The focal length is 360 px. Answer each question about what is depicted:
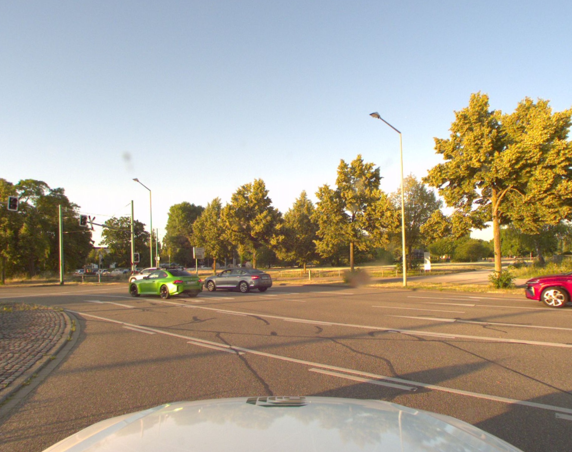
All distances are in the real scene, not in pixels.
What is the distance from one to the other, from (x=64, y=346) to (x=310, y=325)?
17.7 ft

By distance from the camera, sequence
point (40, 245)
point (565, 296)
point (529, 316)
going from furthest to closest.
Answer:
point (40, 245) → point (565, 296) → point (529, 316)

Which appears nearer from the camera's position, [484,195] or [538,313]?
[538,313]

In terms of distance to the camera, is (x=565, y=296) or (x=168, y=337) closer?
(x=168, y=337)

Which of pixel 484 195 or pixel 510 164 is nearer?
pixel 510 164

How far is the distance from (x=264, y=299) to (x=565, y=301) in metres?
10.9

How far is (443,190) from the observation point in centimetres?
2184

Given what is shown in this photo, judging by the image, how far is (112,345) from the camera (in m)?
6.71

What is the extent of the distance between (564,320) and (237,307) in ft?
31.8

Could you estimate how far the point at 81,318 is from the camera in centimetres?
1057

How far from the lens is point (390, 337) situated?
7410mm

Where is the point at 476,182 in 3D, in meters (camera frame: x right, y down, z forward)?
(9.96, -2.17, 19.74)

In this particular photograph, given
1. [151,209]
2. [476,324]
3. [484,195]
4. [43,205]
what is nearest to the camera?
[476,324]

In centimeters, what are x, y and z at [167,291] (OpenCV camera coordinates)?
(-570, 311, 1686)

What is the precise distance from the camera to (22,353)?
5808 millimetres

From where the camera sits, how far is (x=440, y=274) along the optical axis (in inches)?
1287

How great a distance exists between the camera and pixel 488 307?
12360 millimetres

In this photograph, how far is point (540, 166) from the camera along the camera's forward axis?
54.9ft

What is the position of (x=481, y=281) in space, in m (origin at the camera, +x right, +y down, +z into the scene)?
(12.63, 3.62, 23.82)

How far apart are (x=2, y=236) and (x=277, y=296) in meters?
34.5

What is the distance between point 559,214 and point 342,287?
39.5 feet

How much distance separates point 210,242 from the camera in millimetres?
45392

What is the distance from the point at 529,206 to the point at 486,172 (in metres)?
2.50
